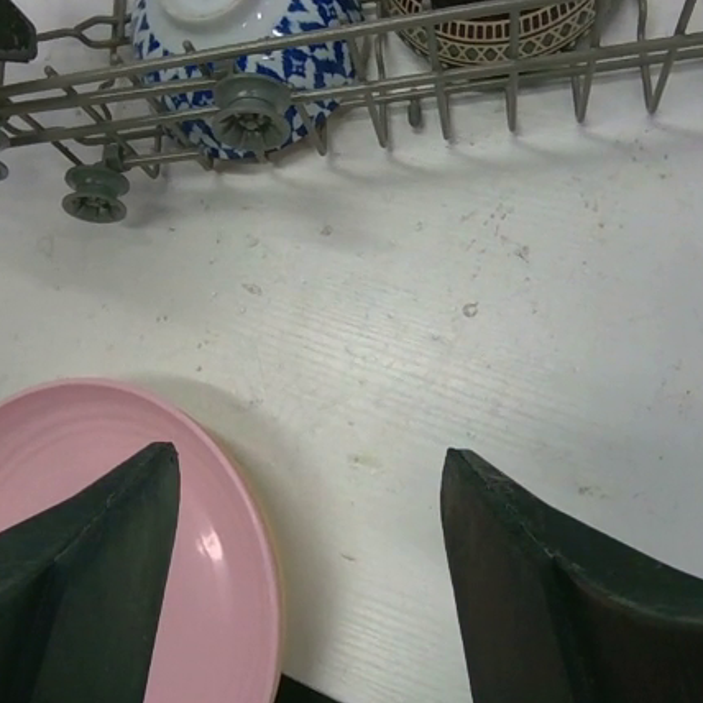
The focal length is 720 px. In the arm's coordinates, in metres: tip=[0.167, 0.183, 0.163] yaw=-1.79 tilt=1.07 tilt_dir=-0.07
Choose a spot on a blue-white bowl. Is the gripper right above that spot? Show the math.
Blue-white bowl: pixel (207, 10)
Going straight down, the gripper lands at: (415, 480)
Gap right in the image ≈ -0.076 m
Gap up in the image ≈ 0.197 m
Image right, in the arm's axes = (cos(yaw), sin(yaw)) = (cos(-1.79), sin(-1.79)) = (-0.217, -0.976)
Image up, in the arm's axes = (-sin(yaw), cos(yaw)) = (0.976, -0.217)
Move = gap right × image right + gap up × image up = -0.076 × (-0.217, -0.976) + 0.197 × (0.976, -0.217) = (0.209, 0.031) m
Target = tip + move = (0.167, 0.183) + (0.209, 0.031) = (0.376, 0.214) m
Distance to move = √(0.209² + 0.031²) = 0.211 m
Lined up (within 0.02 m)? 0.211 ≥ 0.02, so no
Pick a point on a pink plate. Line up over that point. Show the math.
Pink plate: pixel (63, 432)
Going straight down, the gripper lands at: (415, 480)
Gap right in the image ≈ -0.161 m
Gap up in the image ≈ 0.022 m
Image right, in the arm's axes = (cos(yaw), sin(yaw)) = (cos(-1.79), sin(-1.79)) = (-0.217, -0.976)
Image up, in the arm's axes = (-sin(yaw), cos(yaw)) = (0.976, -0.217)
Move = gap right × image right + gap up × image up = -0.161 × (-0.217, -0.976) + 0.022 × (0.976, -0.217) = (0.056, 0.152) m
Target = tip + move = (0.167, 0.183) + (0.056, 0.152) = (0.223, 0.335) m
Distance to move = √(0.056² + 0.152²) = 0.162 m
Already lined up (within 0.02 m)? 0.162 ≥ 0.02, so no
